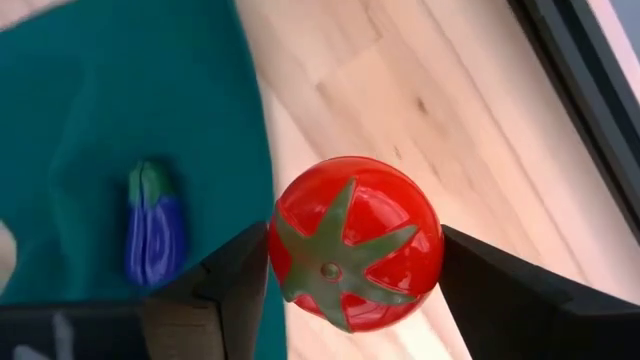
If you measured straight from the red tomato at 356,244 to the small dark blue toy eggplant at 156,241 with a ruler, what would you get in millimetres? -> Approx. 151 mm.
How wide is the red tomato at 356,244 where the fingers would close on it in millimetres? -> Approx. 49 mm.
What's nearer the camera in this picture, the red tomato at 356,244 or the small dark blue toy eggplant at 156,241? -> The red tomato.
